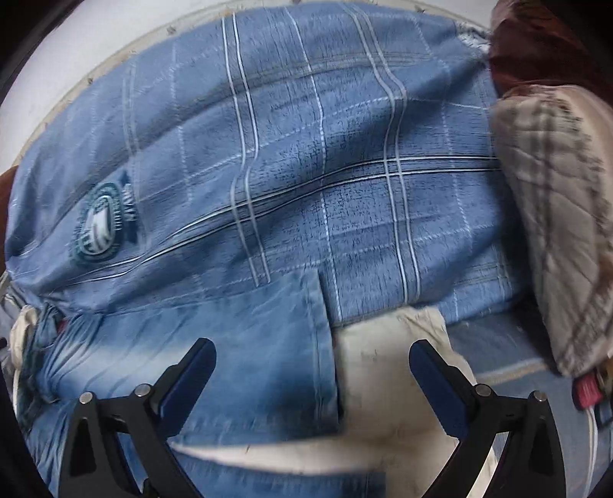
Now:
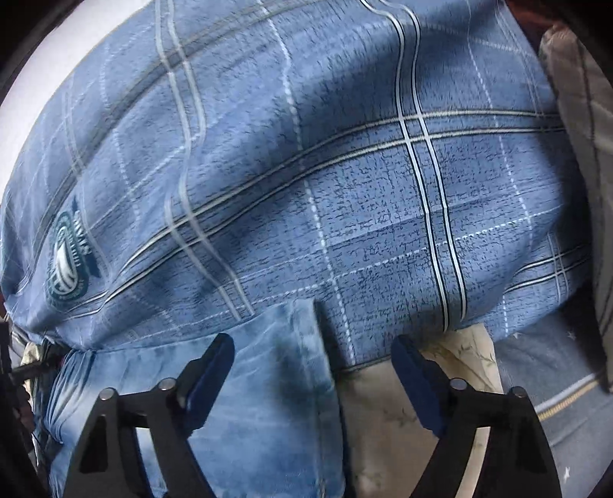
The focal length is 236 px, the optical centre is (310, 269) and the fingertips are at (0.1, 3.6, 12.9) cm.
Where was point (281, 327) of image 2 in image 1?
[293, 286]
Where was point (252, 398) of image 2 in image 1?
[263, 342]
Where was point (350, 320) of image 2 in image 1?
[340, 288]
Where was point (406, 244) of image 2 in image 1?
[380, 239]
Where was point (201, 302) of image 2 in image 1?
[232, 267]
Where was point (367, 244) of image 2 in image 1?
[355, 237]
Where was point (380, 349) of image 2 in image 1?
[359, 310]
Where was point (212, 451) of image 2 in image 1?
[222, 389]
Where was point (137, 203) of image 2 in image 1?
[192, 188]
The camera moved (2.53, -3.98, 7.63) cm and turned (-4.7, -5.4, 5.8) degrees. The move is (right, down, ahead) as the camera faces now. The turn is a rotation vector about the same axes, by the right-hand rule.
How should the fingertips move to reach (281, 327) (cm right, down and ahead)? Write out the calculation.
Match in image 1: (293, 286)
Lens distortion: small
With the camera's turn undone = (293, 286) rotated by (4.7, 5.4, -5.8) degrees = (316, 267)
Parallax in y = 267 - 327 = -60 px
Pixels from centre = 267 - 269 = -2 px
Depth = (focal length * move down - pixels from centre * move ahead) / parallax = (236 * (-3.98) - (-2) * 7.63) / (-60) = (-939.28 - (-15.26)) / (-60) = -924.02 / (-60) = 15.4 cm
Right of the camera = (x - centre x) * depth / focal length = (281 - 310) * 15.4 / 236 = -1.9 cm
Down from the camera = (y - centre y) * depth / focal length = (327 - 269) * 15.4 / 236 = 3.8 cm
From the fingertips = (right, down, depth) - fingertips = (-1.9, 3.8, 15.4) - (0.1, 3.6, 12.9) = (-2.0, 0.2, 2.5) cm
If I closed now, would that point be between the fingertips? no
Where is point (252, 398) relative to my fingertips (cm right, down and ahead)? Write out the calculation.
Match in image 1: (263, 342)
Lens distortion: too large to triangulate
Estimated depth: about 16.2 cm
Right of the camera: about -4.6 cm
Down from the camera: about 10.2 cm
From the fingertips = (right, down, depth) - fingertips = (-4.6, 10.2, 16.2) - (0.1, 3.6, 12.9) = (-4.7, 6.6, 3.3) cm
If I closed now, would that point be between the fingertips? no
